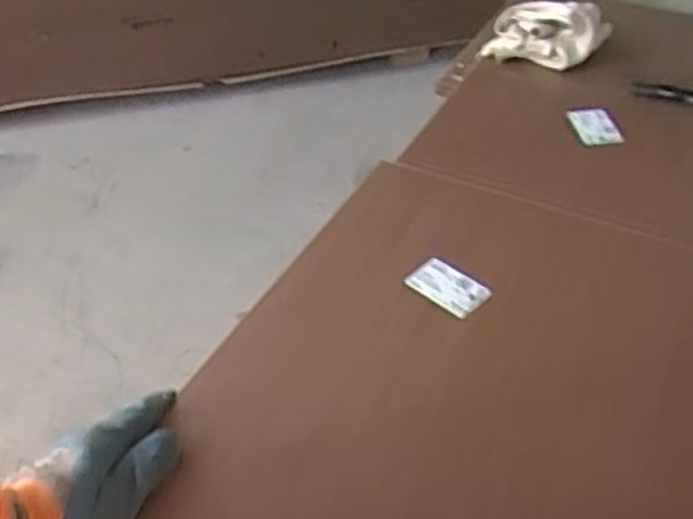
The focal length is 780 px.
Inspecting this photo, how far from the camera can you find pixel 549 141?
2.796 feet

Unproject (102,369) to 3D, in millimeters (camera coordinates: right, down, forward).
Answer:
(-520, 234, 1673)

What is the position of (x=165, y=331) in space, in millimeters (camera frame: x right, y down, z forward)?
(-410, 164, 1784)

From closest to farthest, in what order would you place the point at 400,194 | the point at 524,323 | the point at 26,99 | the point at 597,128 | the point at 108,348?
the point at 524,323, the point at 400,194, the point at 597,128, the point at 108,348, the point at 26,99

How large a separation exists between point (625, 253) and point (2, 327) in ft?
4.960

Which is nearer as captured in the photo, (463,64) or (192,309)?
(463,64)

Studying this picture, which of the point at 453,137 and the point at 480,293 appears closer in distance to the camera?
the point at 480,293

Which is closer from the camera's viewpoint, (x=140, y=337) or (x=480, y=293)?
(x=480, y=293)

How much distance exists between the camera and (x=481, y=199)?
2.528 ft

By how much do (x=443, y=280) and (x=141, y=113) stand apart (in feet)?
6.451

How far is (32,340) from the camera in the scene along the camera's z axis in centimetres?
175.1

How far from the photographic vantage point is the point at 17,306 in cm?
180.0

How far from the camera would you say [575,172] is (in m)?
0.823

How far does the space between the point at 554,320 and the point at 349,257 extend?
17.9 centimetres

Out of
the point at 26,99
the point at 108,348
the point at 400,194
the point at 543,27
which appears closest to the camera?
the point at 400,194

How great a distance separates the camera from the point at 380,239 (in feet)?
2.277

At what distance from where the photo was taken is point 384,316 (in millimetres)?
654

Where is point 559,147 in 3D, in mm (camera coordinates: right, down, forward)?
(233, -123, 852)

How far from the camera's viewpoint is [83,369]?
1672mm

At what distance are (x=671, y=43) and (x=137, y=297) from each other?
55.33 inches

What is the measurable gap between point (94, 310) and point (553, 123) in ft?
4.005

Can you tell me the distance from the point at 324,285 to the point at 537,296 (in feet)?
0.583

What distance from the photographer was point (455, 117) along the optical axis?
86.4 centimetres
